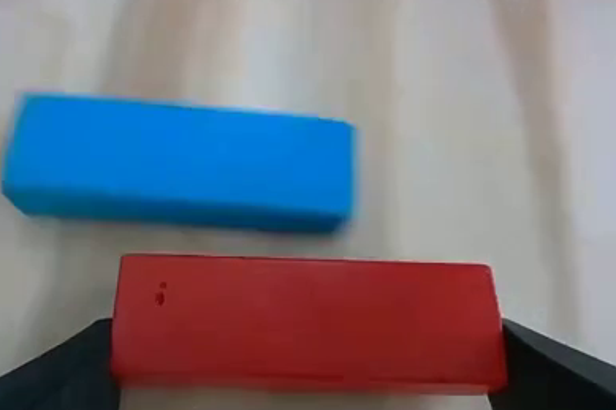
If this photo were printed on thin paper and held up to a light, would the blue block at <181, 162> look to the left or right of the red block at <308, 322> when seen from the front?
Left
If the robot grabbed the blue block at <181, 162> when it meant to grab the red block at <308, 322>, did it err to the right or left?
Left
